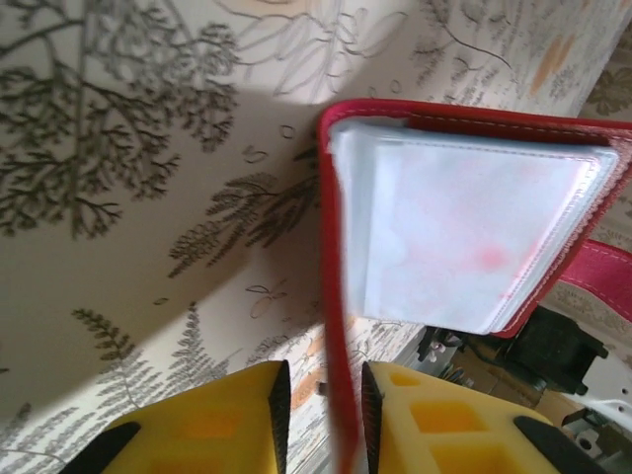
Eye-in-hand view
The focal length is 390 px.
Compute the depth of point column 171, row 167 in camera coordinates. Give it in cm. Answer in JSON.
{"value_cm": 7.2}
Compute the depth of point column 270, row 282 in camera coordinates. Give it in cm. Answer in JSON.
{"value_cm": 12.1}
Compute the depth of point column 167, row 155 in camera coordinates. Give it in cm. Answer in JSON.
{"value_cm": 7.0}
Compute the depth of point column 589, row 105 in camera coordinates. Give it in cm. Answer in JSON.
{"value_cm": 58.4}
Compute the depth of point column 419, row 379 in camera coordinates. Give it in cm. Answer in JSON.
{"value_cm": 7.8}
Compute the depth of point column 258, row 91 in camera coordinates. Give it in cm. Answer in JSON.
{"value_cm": 7.9}
